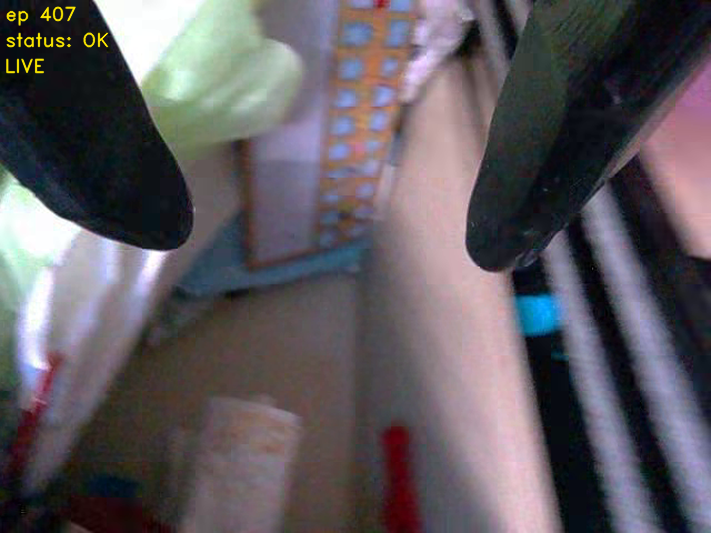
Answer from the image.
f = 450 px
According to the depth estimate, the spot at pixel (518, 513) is 30.0 cm from the camera.
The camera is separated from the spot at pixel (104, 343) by 24.1 cm.
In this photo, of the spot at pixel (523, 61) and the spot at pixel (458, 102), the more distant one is the spot at pixel (458, 102).
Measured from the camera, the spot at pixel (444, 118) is 54.2 cm away.
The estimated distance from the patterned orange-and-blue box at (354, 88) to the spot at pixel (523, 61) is 51.7 cm.
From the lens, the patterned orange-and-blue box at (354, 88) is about 55.5 cm away.
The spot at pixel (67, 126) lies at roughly 6.4 cm from the camera.
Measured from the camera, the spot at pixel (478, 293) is 39.9 cm away.
